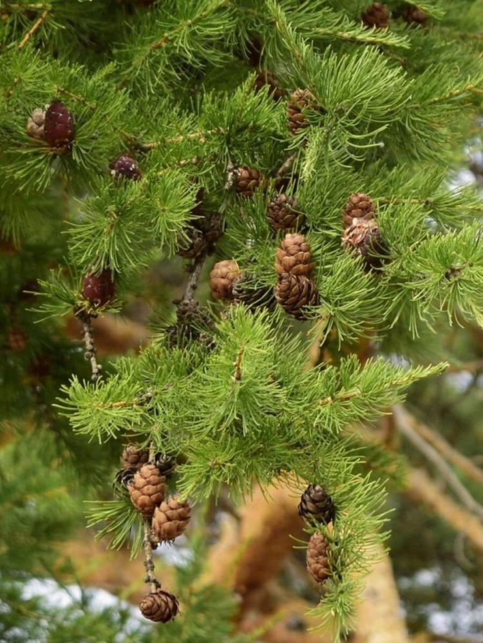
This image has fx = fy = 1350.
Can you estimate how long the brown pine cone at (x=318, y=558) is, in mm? 24
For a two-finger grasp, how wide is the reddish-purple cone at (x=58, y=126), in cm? 1.5
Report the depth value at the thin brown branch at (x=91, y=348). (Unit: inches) 27.2
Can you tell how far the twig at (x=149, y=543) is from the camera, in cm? 64.5
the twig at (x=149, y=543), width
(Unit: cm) 0.4
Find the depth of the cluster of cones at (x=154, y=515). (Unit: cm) 64.0
